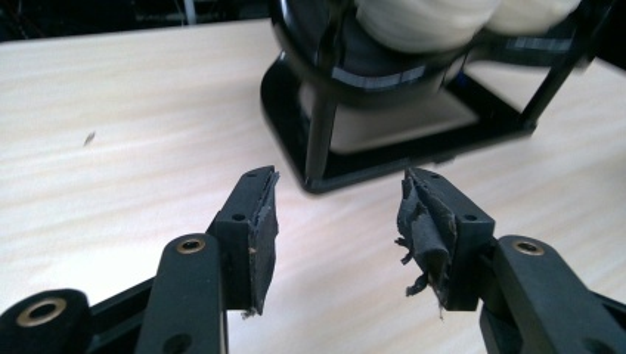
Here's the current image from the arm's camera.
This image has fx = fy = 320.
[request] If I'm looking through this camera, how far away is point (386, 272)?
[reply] 221 mm
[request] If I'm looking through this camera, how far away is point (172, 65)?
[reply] 384 mm
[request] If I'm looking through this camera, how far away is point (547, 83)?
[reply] 303 mm
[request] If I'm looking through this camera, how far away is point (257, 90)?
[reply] 362 mm
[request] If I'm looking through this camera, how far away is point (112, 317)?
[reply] 62 mm
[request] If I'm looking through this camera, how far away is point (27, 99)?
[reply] 316 mm
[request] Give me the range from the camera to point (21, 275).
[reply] 199 mm
